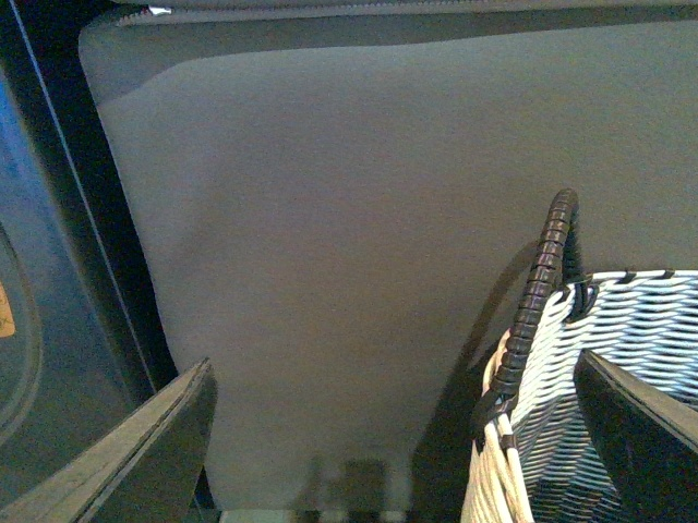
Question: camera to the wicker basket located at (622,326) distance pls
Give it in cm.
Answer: approx. 32 cm

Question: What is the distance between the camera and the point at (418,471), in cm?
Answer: approx. 43 cm

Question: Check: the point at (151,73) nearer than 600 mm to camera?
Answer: yep

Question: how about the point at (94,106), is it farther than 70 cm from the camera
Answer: nope

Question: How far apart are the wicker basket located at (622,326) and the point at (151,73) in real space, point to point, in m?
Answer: approx. 0.36 m

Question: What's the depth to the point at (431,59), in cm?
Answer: approx. 24 cm

